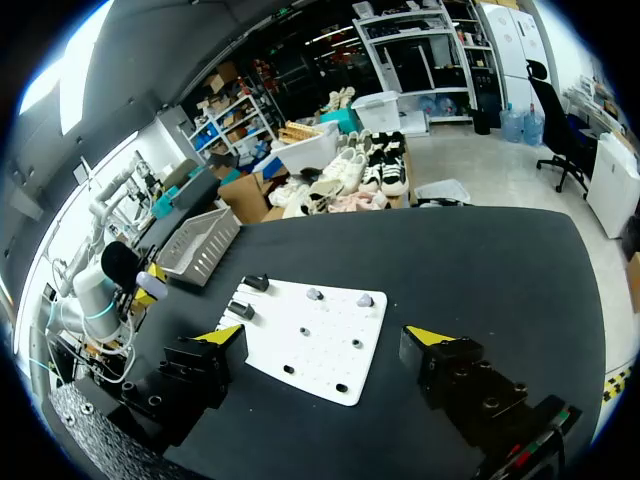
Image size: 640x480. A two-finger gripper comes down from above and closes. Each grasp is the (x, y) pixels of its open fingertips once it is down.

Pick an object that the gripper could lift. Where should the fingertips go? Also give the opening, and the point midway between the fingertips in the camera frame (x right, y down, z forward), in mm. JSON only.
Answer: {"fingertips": [[251, 300], [262, 271]], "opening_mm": 64, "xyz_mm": [-128, 66, 385]}

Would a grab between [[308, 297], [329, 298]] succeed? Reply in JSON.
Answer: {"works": true}

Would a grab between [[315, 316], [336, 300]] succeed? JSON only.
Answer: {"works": false, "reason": "misses"}

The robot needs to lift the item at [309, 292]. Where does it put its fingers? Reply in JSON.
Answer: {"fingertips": [[308, 308], [327, 291]]}

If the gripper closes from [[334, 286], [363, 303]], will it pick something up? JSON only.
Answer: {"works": false, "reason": "finger_hits_object"}

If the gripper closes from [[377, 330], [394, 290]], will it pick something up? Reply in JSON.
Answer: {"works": false, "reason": "misses"}

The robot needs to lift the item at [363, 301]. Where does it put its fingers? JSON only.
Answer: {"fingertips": [[358, 318], [373, 290]]}

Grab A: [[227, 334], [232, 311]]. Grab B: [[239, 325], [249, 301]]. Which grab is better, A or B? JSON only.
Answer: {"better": "B", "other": "slips"}

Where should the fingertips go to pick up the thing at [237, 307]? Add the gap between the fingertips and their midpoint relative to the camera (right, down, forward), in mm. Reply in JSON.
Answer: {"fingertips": [[242, 325], [247, 301]], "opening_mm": 49, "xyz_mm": [-143, 112, 350]}

